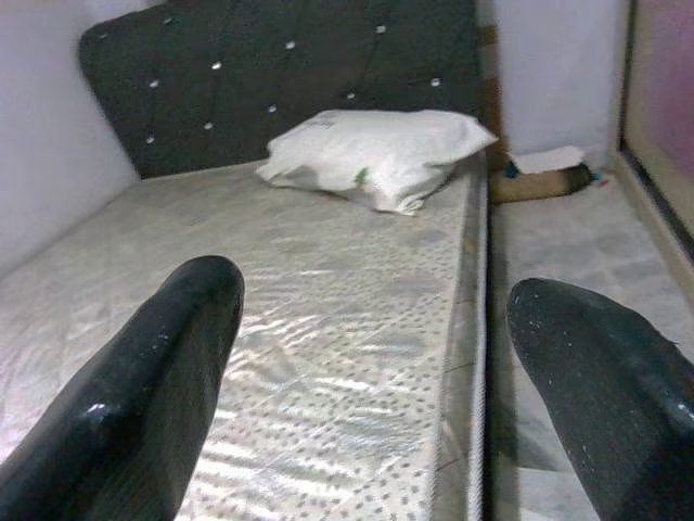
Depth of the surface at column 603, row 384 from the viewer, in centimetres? approx. 7.1 centimetres
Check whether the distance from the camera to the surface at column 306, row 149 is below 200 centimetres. yes
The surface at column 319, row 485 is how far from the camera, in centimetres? approx. 51.5 centimetres
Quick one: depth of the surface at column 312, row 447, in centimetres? approx. 55.9 centimetres
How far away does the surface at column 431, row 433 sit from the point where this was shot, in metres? approx. 0.538 metres
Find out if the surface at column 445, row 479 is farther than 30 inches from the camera no
